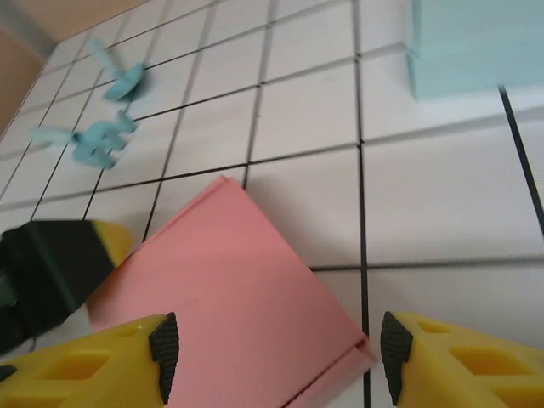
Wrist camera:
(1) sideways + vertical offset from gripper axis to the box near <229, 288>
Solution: 0.027 m to the left, then 0.061 m down.
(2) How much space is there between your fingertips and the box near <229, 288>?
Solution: 0.112 m.
